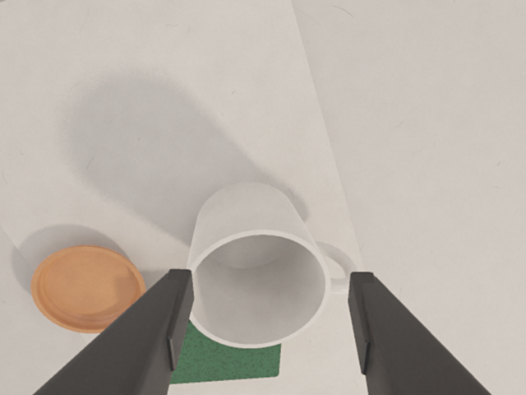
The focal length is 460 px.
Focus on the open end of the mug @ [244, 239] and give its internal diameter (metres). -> 0.086 m.
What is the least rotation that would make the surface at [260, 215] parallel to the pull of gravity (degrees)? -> 5°.
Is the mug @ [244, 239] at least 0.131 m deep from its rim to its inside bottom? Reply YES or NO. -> NO.
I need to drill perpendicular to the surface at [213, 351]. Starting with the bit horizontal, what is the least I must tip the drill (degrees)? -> 90°.
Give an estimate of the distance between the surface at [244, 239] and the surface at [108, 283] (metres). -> 0.111 m.
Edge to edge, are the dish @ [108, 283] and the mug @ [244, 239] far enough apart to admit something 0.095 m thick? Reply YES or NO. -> NO.
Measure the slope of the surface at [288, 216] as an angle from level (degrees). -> 85°.
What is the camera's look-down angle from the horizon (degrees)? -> 62°.
